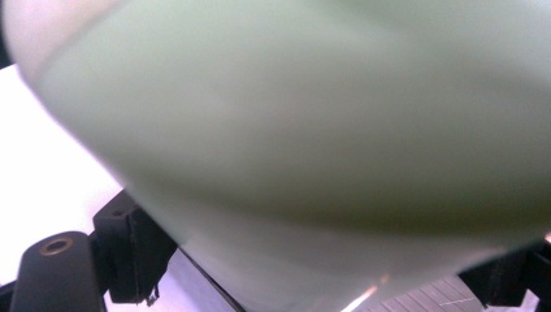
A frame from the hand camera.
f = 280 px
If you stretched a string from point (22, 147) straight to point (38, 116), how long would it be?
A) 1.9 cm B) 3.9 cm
B)
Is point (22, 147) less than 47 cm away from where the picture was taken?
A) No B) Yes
B)
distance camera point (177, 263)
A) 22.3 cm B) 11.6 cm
A)
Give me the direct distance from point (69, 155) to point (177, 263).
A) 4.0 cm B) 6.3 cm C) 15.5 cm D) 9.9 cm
C)
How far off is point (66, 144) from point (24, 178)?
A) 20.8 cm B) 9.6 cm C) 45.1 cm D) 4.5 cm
D)
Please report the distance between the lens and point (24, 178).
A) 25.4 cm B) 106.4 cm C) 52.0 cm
A)
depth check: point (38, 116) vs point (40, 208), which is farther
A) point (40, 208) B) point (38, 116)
B)
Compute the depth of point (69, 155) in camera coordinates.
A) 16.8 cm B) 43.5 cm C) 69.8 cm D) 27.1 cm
D)
